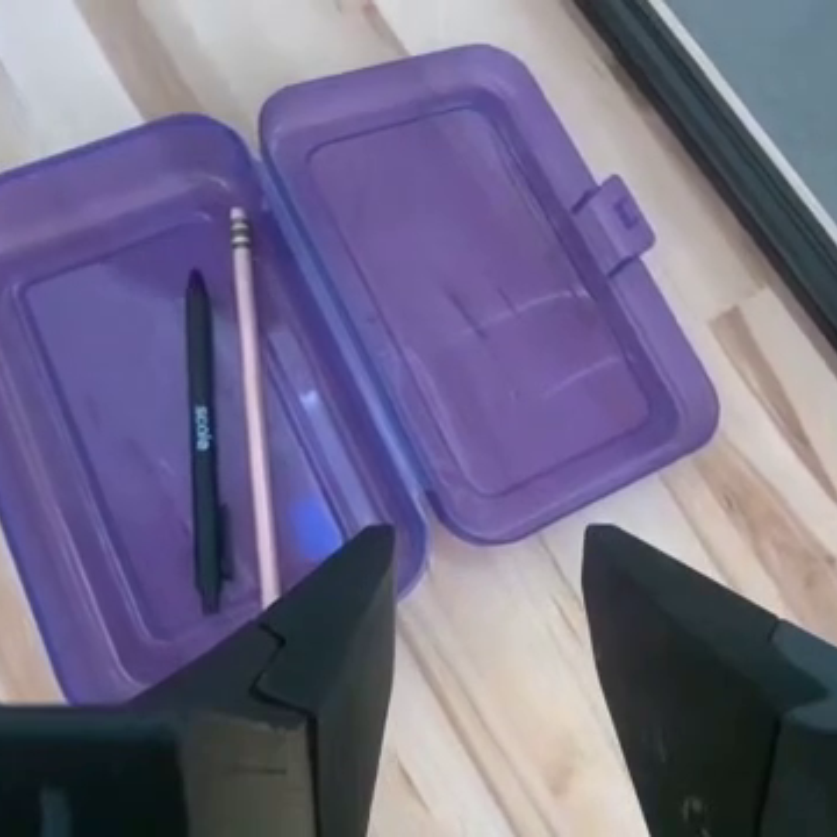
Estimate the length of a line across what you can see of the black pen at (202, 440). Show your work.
Physical size ≈ 14.5 cm
Edges: (192, 273), (214, 612)
Size in the image = √((214 − 192)² + (612 − 273)²) = 340 px
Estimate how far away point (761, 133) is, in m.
0.381
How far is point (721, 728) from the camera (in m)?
0.067
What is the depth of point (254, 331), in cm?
32.3
